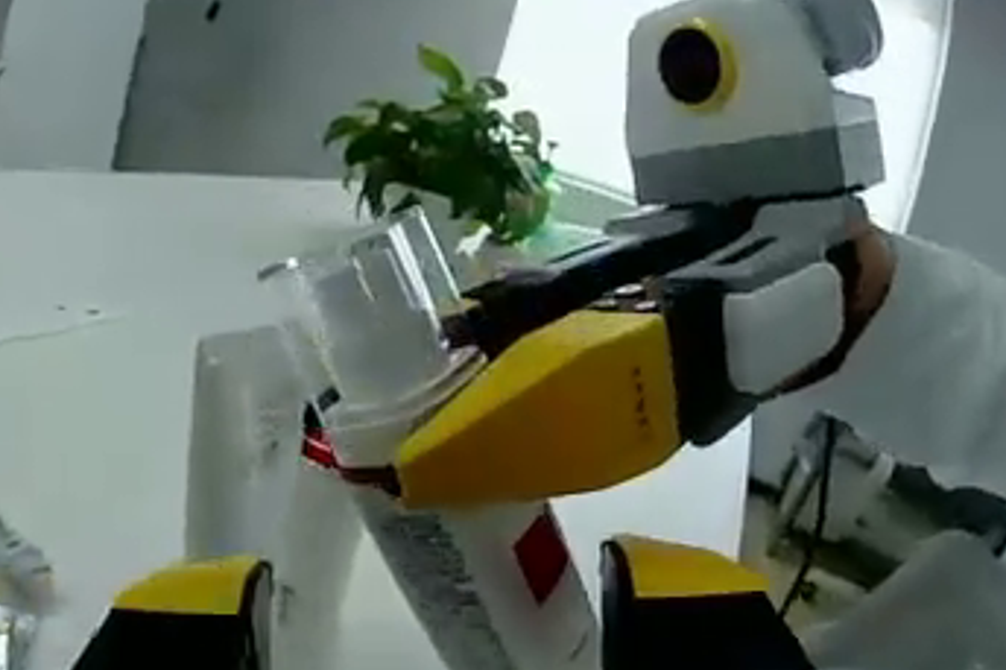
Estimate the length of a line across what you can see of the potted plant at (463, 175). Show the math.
Real size ≈ 32.7 cm
Edges: (398, 101), (521, 242)
Size in the image = √((521 - 398)² + (242 - 101)²) = 187 px
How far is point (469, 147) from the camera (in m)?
0.97
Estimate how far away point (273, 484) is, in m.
0.20
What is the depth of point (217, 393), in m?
0.17
